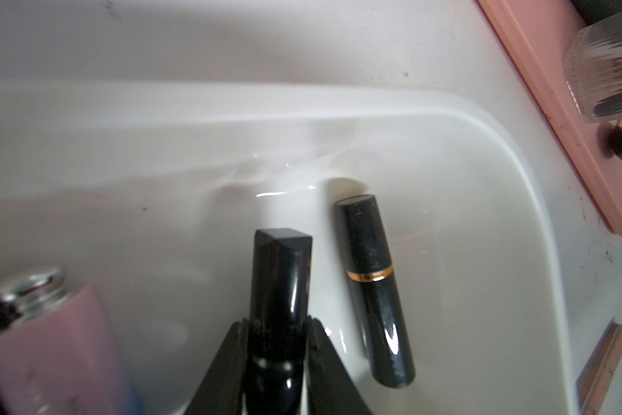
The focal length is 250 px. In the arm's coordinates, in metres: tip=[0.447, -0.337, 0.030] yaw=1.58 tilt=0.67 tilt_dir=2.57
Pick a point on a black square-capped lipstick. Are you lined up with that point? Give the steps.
Black square-capped lipstick: pixel (281, 272)
Going straight down, the gripper lands at: (277, 329)
Offset right in the picture ≈ -0.009 m
Offset up in the picture ≈ 0.025 m
Picture right, in the arm's axes = (cos(yaw), sin(yaw)) = (cos(1.58), sin(1.58)) = (-0.009, 1.000)
Picture up, in the arm's axes = (-sin(yaw), cos(yaw)) = (-1.000, -0.009)
Move = offset right · picture right + offset up · picture up = -0.009 · (-0.009, 1.000) + 0.025 · (-1.000, -0.009) = (-0.025, -0.009) m
Goal = tip + move = (0.447, -0.337) + (-0.025, -0.009) = (0.422, -0.346) m
Distance to move = √((-0.025)² + (-0.009)²) = 0.027 m
Lined up (within 0.02 m)? 0.027 ≥ 0.02, so no
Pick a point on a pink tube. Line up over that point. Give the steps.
Pink tube: pixel (55, 356)
Going straight down, the gripper lands at: (277, 329)
Offset right in the picture ≈ -0.065 m
Offset up in the picture ≈ 0.008 m (measured in the arm's xy plane; from this camera angle, the point appears below the landing spot)
Picture right, in the arm's axes = (cos(yaw), sin(yaw)) = (cos(1.58), sin(1.58)) = (-0.009, 1.000)
Picture up, in the arm's axes = (-sin(yaw), cos(yaw)) = (-1.000, -0.009)
Move = offset right · picture right + offset up · picture up = -0.065 · (-0.009, 1.000) + 0.008 · (-1.000, -0.009) = (-0.007, -0.065) m
Goal = tip + move = (0.447, -0.337) + (-0.007, -0.065) = (0.440, -0.402) m
Distance to move = √((-0.007)² + (-0.065)²) = 0.065 m
Lined up before moving (within 0.02 m)? 0.065 ≥ 0.02, so no
